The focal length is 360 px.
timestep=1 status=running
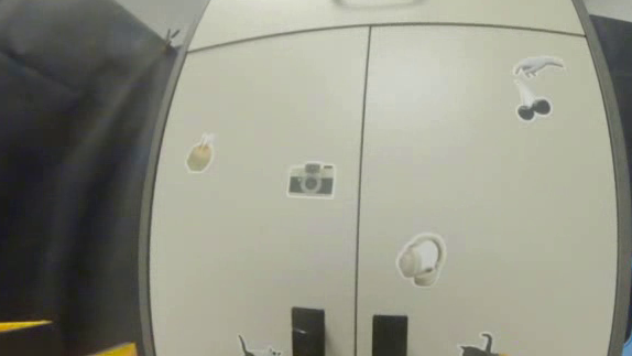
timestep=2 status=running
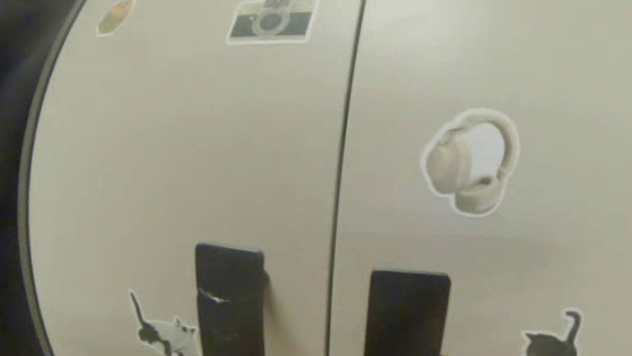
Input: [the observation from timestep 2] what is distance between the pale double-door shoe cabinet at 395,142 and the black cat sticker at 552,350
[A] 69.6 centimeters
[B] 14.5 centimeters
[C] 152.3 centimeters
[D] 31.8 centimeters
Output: B
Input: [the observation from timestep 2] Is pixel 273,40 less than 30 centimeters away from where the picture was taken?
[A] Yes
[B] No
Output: A
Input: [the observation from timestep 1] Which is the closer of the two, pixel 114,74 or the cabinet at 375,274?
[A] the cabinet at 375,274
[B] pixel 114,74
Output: A
